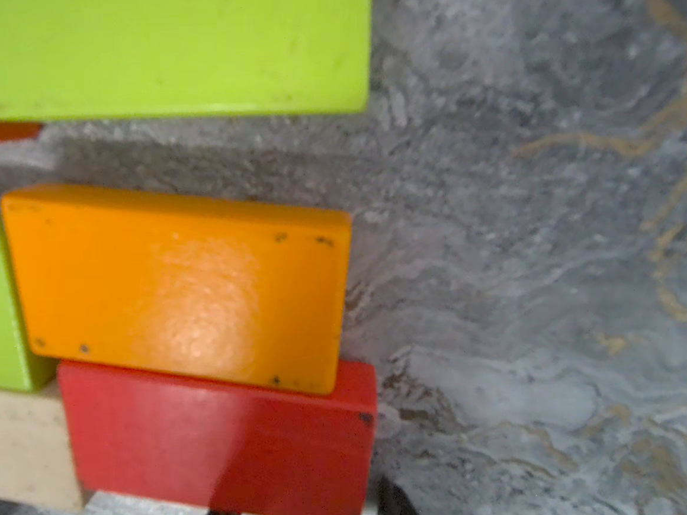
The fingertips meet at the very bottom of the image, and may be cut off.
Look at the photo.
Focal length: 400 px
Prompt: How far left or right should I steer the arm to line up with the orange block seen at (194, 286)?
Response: In the left-right direction, the orange block seen at (194, 286) is displaced from the claw by 2.0 cm left.

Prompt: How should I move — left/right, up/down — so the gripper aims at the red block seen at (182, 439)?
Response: In the wrist camera view, aligning the jaws with the red block seen at (182, 439) takes a move of 2.5 cm left and 3.0 cm up.

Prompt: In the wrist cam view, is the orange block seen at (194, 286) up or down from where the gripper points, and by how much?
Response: In the end effector's frame, the orange block seen at (194, 286)'s up/down displacement from the approach line is 5.9 cm up.

